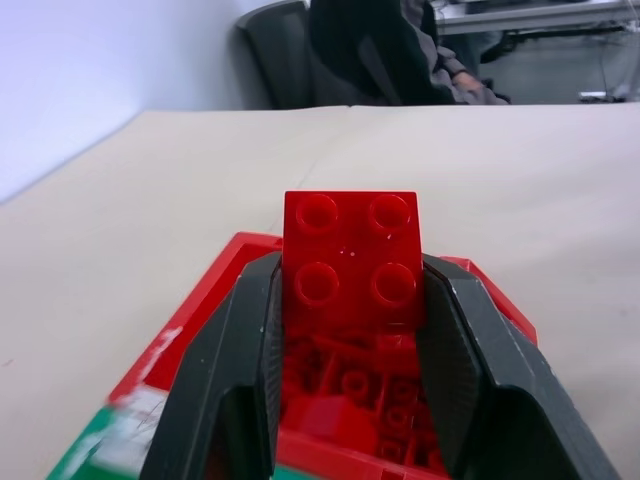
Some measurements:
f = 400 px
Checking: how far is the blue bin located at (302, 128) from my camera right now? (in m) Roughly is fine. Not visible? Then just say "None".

None

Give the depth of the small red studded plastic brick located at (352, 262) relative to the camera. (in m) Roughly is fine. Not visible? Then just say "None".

0.09 m

